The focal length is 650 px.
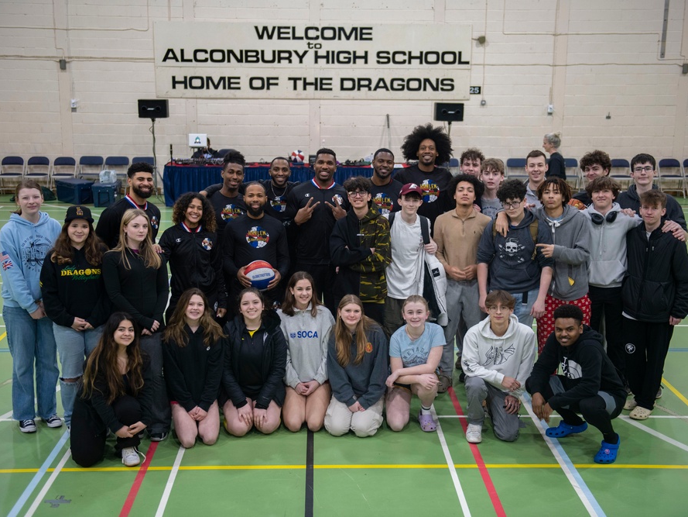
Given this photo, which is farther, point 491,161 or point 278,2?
point 278,2

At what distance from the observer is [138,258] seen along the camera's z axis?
4809 mm

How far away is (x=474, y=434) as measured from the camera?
4917 mm

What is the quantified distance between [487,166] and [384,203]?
3.32 ft

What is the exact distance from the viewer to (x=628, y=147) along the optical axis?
16.3m

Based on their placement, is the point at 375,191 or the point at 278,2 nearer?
the point at 375,191

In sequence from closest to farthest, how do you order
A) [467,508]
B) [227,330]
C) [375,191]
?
[467,508] < [227,330] < [375,191]

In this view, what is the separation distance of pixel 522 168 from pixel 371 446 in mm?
12632

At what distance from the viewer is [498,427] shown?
5.02m

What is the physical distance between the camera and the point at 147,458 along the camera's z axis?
4699mm

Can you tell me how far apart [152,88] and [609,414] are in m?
13.8

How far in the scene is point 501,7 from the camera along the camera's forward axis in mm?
15558

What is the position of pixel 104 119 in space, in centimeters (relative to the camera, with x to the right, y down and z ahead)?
(-583, -338, 1594)

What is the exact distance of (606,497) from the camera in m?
4.22

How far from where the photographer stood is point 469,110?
16.1m

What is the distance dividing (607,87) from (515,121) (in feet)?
7.76

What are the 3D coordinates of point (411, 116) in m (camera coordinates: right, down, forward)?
(1.66, -3.49, 16.05)

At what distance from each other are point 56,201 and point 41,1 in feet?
15.3

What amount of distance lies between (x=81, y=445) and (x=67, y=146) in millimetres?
13231

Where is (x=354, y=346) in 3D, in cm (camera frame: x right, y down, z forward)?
(8, 70, 517)

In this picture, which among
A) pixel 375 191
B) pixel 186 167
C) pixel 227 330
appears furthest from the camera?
pixel 186 167

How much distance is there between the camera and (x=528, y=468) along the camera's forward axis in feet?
15.0

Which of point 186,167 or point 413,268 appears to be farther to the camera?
point 186,167
